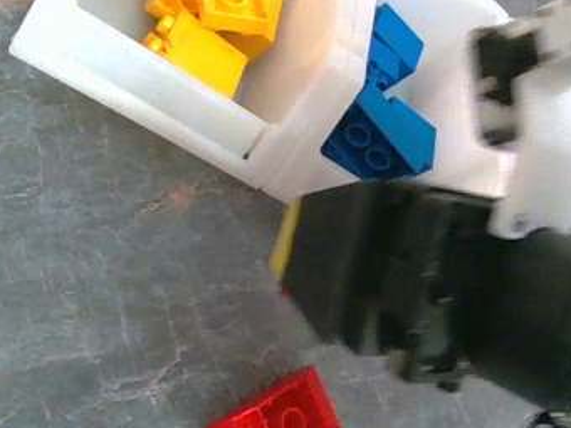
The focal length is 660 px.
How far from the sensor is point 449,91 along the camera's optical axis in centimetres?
42.2

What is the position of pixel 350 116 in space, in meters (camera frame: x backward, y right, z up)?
(-0.329, 0.033, 0.048)

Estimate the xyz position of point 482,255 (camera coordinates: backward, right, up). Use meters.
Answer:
(-0.207, 0.063, -0.013)

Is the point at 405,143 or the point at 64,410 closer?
the point at 64,410

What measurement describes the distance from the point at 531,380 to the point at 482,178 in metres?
0.18

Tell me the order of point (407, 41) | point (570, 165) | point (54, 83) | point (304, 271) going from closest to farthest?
1. point (570, 165)
2. point (304, 271)
3. point (54, 83)
4. point (407, 41)

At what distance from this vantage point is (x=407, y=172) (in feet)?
1.10

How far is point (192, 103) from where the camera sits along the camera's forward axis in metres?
0.29

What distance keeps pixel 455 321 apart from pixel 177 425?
133mm

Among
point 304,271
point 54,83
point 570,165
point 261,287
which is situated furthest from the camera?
point 261,287

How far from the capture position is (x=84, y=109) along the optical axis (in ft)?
0.99

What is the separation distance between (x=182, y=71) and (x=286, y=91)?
53 millimetres

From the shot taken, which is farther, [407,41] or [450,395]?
[407,41]

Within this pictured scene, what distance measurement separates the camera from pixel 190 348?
29.2 cm

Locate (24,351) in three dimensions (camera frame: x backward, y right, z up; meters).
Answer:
(-0.250, -0.097, -0.051)

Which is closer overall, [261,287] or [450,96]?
[261,287]

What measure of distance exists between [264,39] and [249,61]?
19mm

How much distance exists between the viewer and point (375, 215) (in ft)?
0.72

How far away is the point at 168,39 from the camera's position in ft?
0.98

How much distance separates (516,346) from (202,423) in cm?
14.6

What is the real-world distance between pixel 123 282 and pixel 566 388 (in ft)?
0.59

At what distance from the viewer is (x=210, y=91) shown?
0.29 metres

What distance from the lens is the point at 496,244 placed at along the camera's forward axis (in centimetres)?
20.9
